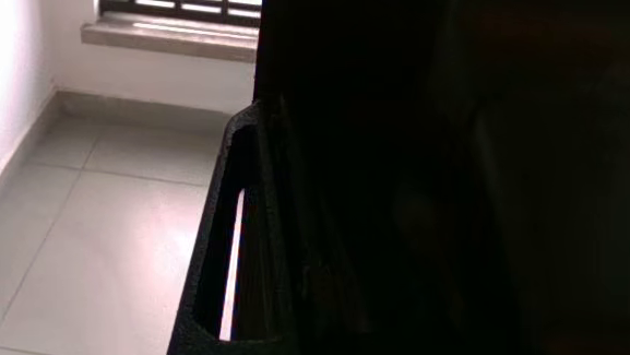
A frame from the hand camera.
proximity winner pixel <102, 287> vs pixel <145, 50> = Pixel <102, 287>.
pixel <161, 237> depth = 1.52 metres.
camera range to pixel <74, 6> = 1.64 metres.
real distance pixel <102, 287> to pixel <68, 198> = 0.29 metres.
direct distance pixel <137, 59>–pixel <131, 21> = 0.13 metres.
